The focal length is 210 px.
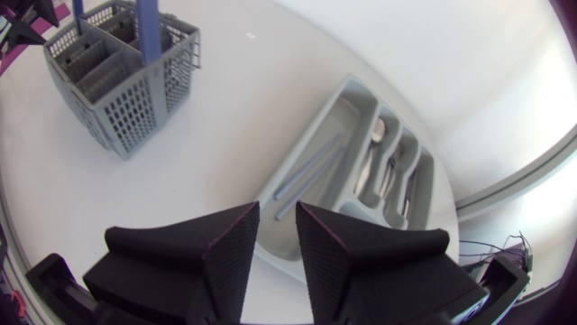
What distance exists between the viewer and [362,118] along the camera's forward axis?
0.383 meters

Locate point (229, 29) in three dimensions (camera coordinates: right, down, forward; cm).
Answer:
(-11.7, -28.3, 40.2)

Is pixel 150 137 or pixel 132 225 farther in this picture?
pixel 150 137

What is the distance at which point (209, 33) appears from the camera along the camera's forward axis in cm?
37.3

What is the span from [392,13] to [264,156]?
0.543 m

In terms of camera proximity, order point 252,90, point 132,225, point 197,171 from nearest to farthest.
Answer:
point 132,225 → point 197,171 → point 252,90

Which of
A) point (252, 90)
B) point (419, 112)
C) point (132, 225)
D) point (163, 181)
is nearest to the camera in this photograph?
point (132, 225)

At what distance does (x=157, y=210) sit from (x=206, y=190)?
0.222ft

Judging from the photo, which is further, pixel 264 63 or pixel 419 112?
pixel 419 112

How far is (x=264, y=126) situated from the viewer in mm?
311

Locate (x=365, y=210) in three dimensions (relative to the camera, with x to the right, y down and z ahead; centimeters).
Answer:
(11.4, 7.9, 25.1)

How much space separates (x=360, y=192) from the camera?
31.3cm

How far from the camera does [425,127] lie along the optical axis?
21.43 inches

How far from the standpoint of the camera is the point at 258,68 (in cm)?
36.9

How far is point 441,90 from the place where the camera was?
47.8 cm

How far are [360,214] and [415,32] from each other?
21.03 inches

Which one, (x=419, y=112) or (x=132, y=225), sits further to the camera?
(x=419, y=112)

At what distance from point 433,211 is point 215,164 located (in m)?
0.491

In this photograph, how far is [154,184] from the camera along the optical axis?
0.703 feet

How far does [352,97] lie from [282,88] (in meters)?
0.146

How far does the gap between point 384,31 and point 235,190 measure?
588mm

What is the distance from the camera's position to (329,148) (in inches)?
13.31

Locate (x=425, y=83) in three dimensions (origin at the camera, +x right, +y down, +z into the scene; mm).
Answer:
(455, -215, 501)
